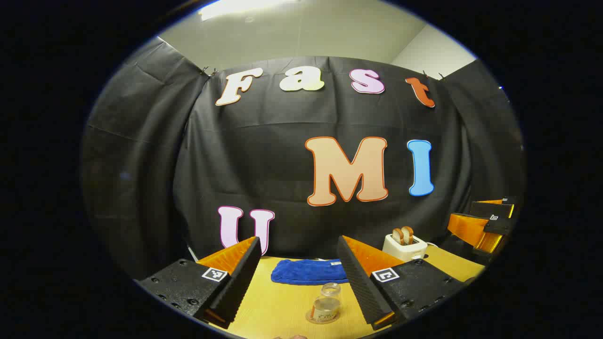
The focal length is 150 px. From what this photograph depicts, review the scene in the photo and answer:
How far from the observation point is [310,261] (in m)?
0.555

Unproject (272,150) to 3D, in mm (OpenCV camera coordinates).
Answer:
(-122, -100, 611)

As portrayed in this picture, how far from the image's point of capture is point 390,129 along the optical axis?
57.7 cm

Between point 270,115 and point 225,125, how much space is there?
9.67 inches

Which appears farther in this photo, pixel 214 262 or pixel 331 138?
pixel 331 138

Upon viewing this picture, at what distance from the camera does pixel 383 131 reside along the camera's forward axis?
57.9 centimetres

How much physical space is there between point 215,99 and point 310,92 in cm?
54.8

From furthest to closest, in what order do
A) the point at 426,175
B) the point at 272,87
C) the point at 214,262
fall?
the point at 272,87, the point at 426,175, the point at 214,262

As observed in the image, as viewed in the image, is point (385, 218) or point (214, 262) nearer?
point (214, 262)

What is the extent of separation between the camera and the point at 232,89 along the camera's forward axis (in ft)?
2.198

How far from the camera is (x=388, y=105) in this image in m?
0.590

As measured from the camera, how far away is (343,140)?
0.588 m

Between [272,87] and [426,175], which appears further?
[272,87]

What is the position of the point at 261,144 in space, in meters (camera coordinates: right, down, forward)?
(-0.174, -0.131, 0.619)

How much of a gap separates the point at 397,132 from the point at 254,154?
65.8 cm

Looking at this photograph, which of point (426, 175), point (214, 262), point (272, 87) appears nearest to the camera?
point (214, 262)

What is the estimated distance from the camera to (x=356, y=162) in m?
0.565

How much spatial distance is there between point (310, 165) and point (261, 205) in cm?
28.8

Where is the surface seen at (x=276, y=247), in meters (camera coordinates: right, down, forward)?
(-0.119, 0.394, 0.604)

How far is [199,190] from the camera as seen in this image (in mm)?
647

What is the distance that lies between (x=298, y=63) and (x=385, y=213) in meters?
0.984

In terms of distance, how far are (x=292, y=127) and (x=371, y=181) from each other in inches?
16.20

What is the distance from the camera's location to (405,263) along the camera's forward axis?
0.064 metres
